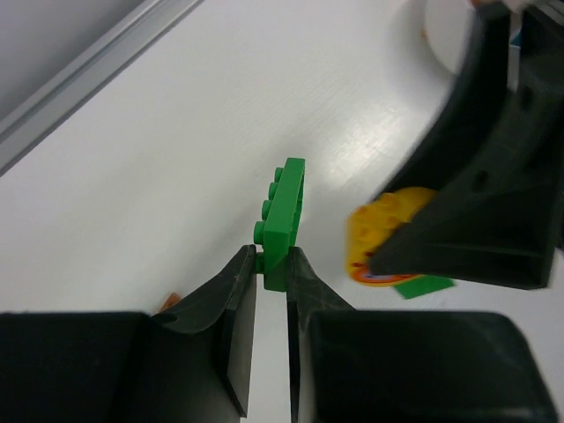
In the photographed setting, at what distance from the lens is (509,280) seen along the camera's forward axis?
0.159 m

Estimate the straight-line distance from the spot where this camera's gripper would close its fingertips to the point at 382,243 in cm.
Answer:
6.8

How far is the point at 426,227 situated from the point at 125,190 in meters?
0.315

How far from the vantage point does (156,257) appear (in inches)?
14.39

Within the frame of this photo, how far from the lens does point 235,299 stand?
89mm

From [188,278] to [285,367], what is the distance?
14.2cm

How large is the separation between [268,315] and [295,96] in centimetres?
24.3

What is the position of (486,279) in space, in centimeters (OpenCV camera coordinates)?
(9.8, 3.1, 16.5)

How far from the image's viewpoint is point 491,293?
38.7 centimetres

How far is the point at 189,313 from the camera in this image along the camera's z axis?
0.078 meters

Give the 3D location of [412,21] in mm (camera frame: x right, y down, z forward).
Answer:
(149, -226, 396)

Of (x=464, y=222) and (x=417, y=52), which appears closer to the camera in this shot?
(x=464, y=222)

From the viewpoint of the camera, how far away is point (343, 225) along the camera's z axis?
14.97 inches

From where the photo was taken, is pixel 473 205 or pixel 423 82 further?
pixel 423 82

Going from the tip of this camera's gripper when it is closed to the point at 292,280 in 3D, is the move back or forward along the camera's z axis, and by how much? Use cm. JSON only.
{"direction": "back", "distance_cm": 4.7}

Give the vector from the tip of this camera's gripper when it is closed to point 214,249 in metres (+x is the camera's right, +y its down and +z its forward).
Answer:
(-0.069, 0.020, 0.220)

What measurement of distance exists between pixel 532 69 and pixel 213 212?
1.016ft

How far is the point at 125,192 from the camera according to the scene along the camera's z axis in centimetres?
36.6

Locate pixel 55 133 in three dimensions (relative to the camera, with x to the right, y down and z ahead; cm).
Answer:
(-24.4, -8.8, 36.4)

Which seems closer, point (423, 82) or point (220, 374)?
point (220, 374)

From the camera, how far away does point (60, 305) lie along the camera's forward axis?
0.356 meters

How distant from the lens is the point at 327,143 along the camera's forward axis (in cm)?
38.3

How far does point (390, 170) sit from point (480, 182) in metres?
0.257

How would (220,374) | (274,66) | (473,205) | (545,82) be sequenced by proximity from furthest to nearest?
(274,66) > (473,205) > (545,82) > (220,374)

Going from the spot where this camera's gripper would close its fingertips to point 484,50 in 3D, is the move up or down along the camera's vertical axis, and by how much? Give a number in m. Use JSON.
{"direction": "up", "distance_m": 0.086}

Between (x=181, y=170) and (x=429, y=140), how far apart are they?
27.0 cm

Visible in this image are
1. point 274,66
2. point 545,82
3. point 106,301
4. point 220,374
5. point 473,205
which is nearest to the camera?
point 220,374
